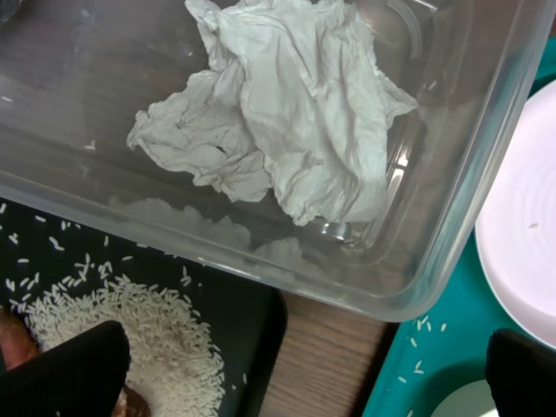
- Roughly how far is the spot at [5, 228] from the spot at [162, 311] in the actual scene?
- 11.2 cm
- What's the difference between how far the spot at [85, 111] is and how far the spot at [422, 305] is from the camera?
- 10.0 cm
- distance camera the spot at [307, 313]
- 25.2 cm
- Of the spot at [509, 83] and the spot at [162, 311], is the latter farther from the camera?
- Yes
